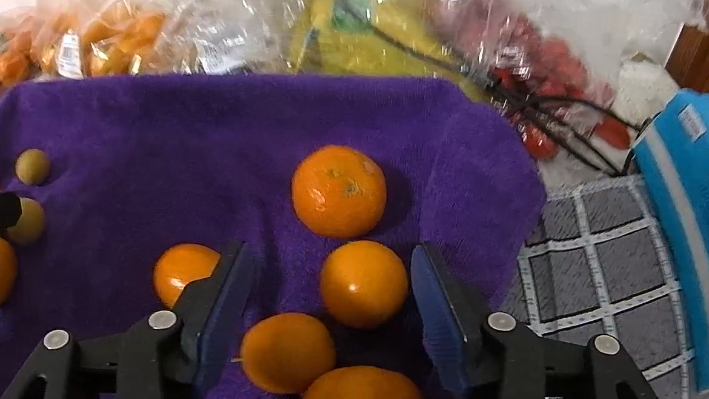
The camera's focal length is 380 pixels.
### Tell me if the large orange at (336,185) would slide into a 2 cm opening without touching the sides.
No

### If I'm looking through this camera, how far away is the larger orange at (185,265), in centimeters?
13.5 cm.

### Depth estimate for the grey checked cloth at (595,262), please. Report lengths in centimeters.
About 14.7 cm from the camera.

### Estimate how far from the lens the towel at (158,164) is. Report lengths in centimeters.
That's 20.3 cm.

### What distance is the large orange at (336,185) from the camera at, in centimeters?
The camera is 15.5 cm from the large orange at (336,185).

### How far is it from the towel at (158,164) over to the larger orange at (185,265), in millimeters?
90 mm

